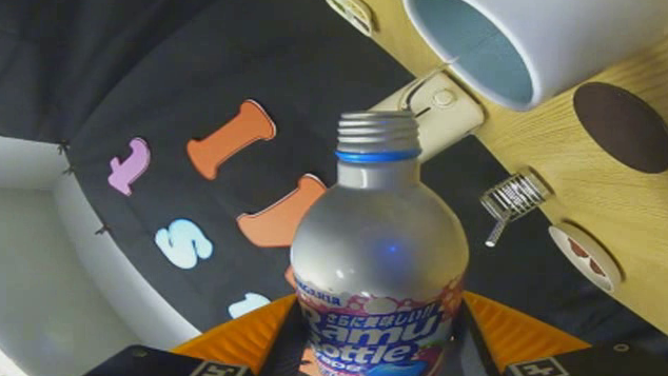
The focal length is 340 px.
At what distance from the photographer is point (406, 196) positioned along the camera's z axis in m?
0.108

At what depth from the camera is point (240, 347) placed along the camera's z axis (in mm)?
99

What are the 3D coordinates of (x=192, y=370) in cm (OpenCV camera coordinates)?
(-4.1, 5.8, 7.7)

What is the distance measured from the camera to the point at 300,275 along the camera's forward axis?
0.112 metres

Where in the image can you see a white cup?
(546, 20)

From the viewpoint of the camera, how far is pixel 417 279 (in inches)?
3.89

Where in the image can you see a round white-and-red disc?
(584,256)

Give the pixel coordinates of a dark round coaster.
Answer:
(623,125)

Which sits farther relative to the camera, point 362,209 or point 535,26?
point 362,209

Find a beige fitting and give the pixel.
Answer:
(440,106)

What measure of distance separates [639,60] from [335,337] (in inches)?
7.14

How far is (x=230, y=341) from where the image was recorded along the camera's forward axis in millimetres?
103

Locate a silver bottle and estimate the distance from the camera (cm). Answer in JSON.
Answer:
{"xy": [379, 258], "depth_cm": 9.9}

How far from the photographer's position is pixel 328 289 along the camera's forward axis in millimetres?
103

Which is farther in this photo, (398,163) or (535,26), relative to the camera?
(398,163)

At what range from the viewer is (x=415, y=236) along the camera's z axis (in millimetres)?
102

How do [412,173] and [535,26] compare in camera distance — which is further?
[412,173]

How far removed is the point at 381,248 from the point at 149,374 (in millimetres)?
83

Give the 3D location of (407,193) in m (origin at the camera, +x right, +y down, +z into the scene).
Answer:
(0.023, 0.002, 0.109)

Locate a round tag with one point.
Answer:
[346, 6]

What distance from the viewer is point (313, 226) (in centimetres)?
11.2

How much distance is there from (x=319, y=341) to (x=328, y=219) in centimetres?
5.7
